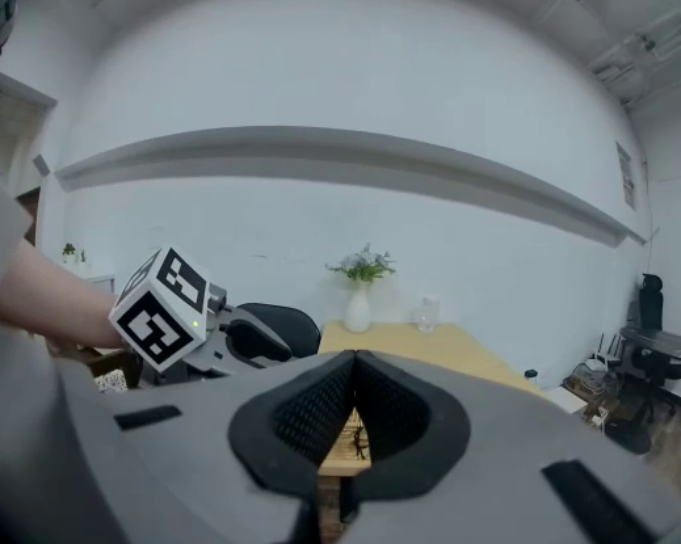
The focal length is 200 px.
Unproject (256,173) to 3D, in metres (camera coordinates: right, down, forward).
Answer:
(-0.383, -0.433, 0.799)

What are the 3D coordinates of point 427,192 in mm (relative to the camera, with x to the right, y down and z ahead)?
(386, -359, 795)

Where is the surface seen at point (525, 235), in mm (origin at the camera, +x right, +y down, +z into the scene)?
(1001, -188, 803)

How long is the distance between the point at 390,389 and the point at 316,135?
2.787 feet

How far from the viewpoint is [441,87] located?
1.911ft

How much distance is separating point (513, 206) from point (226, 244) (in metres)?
1.447

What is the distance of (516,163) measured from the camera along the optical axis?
605 mm

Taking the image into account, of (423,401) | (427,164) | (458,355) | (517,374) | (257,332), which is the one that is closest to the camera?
(423,401)

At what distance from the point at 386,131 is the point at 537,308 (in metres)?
1.268

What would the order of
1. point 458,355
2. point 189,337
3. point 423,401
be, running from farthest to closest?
point 458,355 > point 189,337 > point 423,401

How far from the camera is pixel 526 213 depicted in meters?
0.789

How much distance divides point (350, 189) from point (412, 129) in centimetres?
34.9

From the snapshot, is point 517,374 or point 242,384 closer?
point 242,384

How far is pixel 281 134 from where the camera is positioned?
68.5cm

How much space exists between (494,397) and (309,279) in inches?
32.02

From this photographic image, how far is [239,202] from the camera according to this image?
815 millimetres

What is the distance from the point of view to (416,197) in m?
0.799

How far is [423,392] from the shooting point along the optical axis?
0.215 feet

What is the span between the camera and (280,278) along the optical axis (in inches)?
33.39

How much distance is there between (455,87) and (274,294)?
1241 mm

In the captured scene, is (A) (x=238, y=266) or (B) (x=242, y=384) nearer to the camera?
(B) (x=242, y=384)

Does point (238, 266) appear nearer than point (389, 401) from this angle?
No

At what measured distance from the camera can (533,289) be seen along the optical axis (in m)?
0.833
